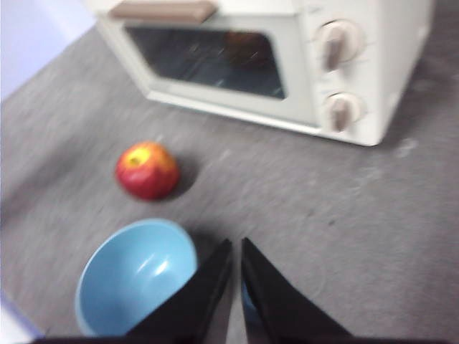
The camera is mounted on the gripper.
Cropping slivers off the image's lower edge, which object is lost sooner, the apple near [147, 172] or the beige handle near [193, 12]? The apple
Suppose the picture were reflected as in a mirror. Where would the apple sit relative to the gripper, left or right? Right
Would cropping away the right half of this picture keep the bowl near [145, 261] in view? Yes
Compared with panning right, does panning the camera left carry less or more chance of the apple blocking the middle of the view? More
